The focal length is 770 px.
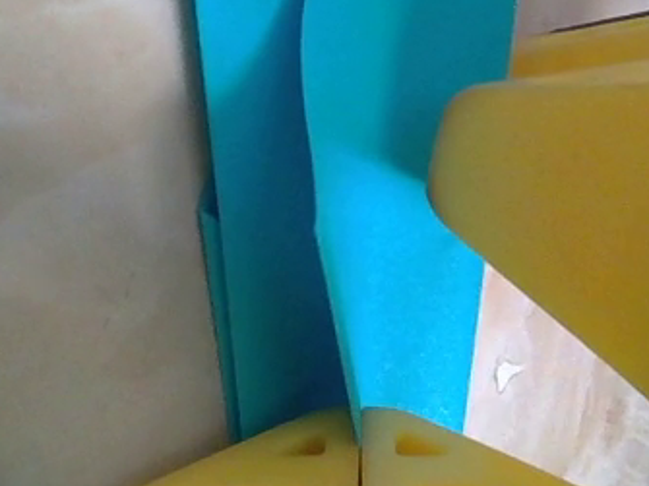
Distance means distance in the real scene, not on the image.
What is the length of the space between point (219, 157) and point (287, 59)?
0.043 feet

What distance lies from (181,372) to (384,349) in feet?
0.10

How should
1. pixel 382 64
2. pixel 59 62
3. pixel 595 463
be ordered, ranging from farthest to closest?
pixel 595 463 → pixel 382 64 → pixel 59 62

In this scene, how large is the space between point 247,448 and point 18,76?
0.04 metres

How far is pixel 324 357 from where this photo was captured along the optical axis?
0.10 metres

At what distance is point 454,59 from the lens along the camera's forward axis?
0.318ft

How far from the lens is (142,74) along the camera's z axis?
0.07 meters

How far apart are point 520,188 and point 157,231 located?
1.46 inches

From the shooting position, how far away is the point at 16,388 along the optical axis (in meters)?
0.07

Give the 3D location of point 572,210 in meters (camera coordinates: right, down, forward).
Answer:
(0.025, -0.003, 0.074)

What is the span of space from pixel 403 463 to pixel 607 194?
0.109 ft

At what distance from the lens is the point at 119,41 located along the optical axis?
0.07 metres

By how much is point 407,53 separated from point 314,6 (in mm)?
16

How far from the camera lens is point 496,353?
0.519ft

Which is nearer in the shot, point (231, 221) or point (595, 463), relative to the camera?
point (231, 221)

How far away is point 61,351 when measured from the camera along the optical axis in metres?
0.07

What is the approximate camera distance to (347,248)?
0.307ft

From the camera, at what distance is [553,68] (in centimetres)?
11.4

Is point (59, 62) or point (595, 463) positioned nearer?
point (59, 62)

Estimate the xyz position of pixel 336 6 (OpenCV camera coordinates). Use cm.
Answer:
(0.1, -2.6, 8.3)

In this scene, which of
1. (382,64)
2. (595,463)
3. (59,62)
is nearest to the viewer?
(59,62)

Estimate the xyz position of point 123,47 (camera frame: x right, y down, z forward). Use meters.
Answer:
(-0.018, -0.018, 0.068)

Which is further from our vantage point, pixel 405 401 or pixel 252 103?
pixel 405 401
